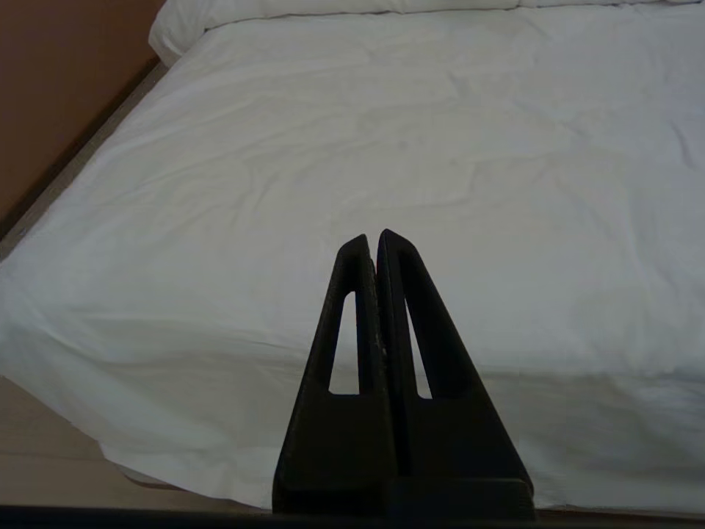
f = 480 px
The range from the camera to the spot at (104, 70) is 195.7 cm.
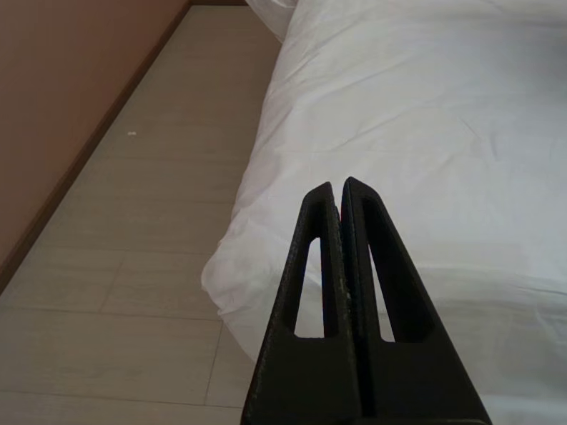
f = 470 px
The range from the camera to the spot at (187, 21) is 238.2 cm.
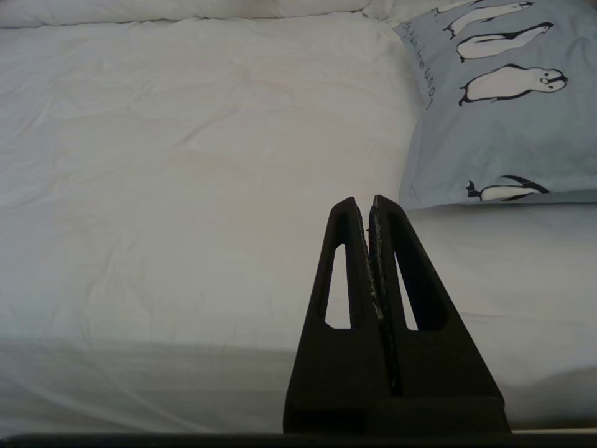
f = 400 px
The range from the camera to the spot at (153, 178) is 58.8 cm.
